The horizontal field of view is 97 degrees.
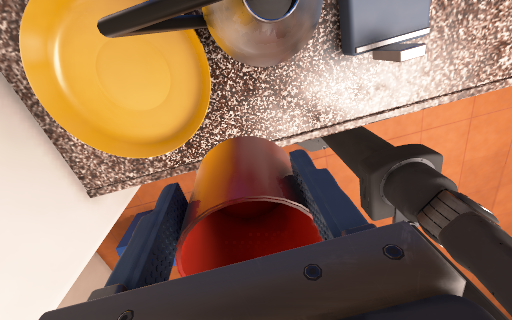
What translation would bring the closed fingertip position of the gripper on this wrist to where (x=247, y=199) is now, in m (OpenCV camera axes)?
(0.008, 0.007, -0.039)

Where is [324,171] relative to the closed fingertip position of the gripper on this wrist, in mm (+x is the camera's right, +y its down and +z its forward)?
(48, -7, -36)

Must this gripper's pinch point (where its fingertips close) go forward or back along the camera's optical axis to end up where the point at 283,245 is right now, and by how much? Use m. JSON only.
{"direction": "forward", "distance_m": 0.031}

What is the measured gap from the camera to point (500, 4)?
0.44 metres

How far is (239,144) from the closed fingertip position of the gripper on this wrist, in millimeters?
32

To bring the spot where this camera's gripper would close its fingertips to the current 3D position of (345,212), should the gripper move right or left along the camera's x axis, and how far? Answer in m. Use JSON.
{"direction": "right", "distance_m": 0.048}

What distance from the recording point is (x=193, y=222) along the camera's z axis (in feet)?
0.38

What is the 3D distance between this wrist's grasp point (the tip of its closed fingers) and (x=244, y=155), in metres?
0.02

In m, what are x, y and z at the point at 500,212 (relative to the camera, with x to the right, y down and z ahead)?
(2.124, 0.456, 1.984)

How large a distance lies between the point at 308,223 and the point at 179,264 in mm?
90

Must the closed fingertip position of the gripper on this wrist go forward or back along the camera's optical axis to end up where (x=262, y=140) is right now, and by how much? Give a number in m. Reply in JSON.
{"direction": "forward", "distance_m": 0.033}

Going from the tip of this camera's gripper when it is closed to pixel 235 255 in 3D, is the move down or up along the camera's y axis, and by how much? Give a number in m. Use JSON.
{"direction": "down", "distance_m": 0.064}

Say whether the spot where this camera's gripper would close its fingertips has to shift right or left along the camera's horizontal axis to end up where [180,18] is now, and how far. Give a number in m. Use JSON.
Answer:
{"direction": "left", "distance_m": 0.076}

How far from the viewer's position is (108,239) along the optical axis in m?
1.78

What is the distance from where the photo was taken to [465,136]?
1620mm

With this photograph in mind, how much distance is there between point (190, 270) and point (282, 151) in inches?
4.30

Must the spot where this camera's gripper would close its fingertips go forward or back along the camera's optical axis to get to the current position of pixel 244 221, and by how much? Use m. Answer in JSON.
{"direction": "forward", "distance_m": 0.070}

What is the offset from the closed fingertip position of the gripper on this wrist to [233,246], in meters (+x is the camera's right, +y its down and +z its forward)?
(-0.006, 0.060, 0.039)

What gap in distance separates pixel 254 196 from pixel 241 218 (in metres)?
0.12

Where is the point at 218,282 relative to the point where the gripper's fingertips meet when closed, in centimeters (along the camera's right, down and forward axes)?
(0.2, 2.0, -9.1)
